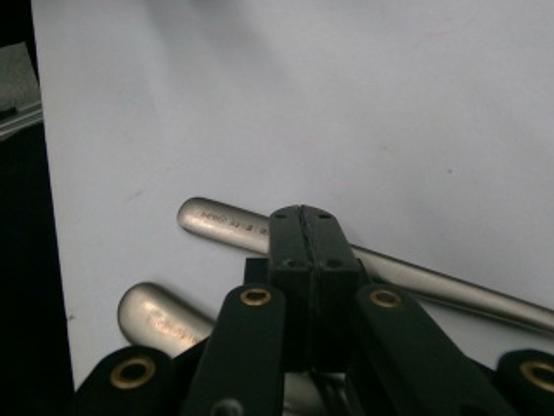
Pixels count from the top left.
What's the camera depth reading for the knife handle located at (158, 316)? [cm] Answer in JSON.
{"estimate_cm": 10.4}

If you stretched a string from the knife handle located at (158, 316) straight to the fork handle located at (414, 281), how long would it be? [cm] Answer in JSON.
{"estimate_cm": 6.9}

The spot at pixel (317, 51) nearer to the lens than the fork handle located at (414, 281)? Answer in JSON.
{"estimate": false}

